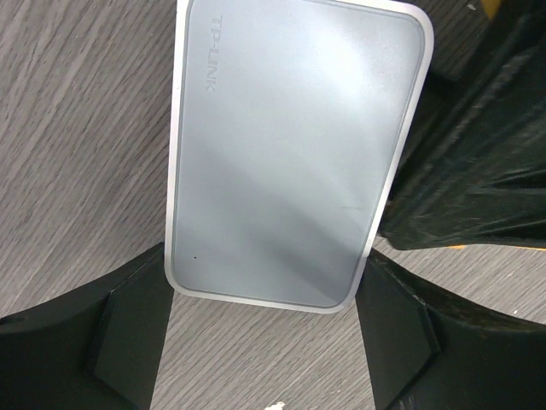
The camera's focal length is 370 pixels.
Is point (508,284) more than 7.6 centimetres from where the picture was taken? Yep
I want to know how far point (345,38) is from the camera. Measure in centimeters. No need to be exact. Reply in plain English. About 10 centimetres.
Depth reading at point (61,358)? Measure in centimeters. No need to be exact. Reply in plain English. 7 centimetres, roughly.
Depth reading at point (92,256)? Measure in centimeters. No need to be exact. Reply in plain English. Somewhere near 15 centimetres.
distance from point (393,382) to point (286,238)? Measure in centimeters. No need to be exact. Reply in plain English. Estimated: 5 centimetres.
